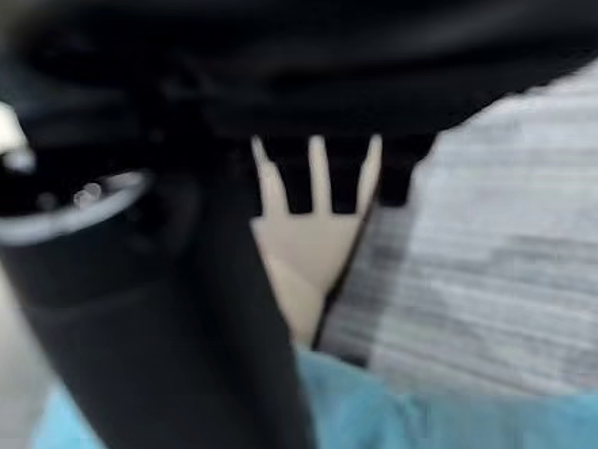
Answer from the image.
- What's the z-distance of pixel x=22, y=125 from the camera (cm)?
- approx. 6.2 centimetres
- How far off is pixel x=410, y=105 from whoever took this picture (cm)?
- approx. 6.0 centimetres
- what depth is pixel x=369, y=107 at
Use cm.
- approx. 6.1 centimetres
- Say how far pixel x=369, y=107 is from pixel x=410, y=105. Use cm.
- approx. 0.6 centimetres
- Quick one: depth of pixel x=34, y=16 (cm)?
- approx. 5.1 centimetres
